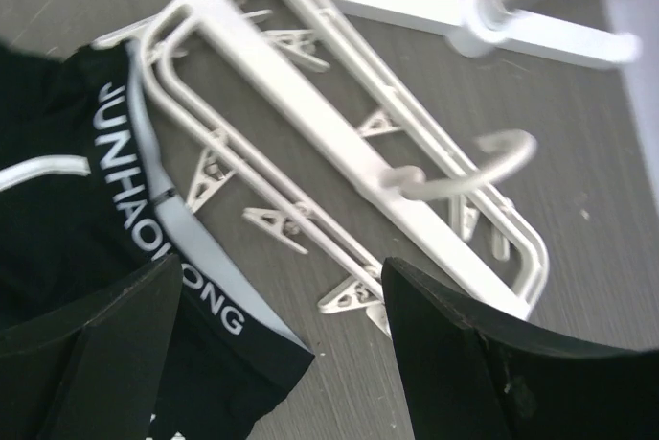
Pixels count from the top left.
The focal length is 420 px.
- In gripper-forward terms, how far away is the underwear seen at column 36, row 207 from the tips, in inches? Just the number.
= 3.2
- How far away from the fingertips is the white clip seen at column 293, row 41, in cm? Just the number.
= 21.5
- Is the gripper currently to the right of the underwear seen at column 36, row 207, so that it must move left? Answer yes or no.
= Yes.
